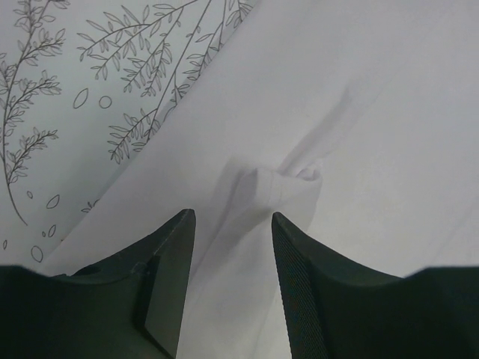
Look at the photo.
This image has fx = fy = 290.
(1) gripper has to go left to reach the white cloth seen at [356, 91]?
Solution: No.
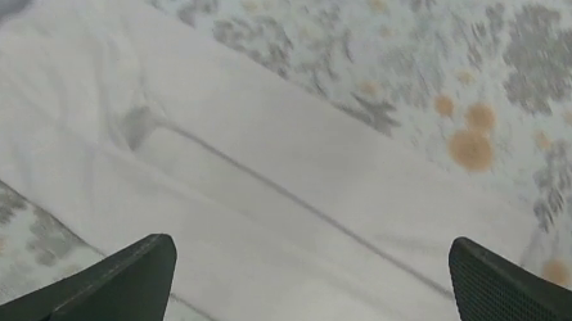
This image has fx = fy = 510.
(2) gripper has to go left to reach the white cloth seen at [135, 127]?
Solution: Yes.
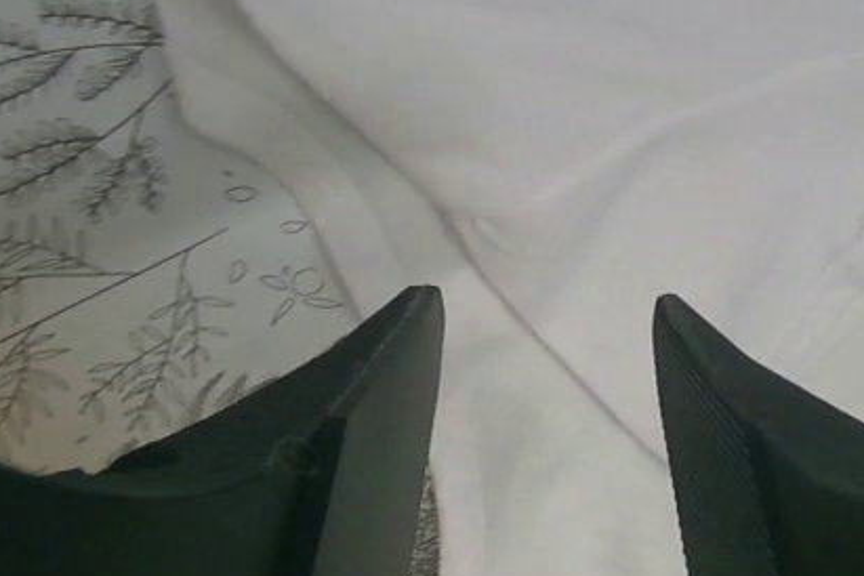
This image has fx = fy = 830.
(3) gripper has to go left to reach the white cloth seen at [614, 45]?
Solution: No.
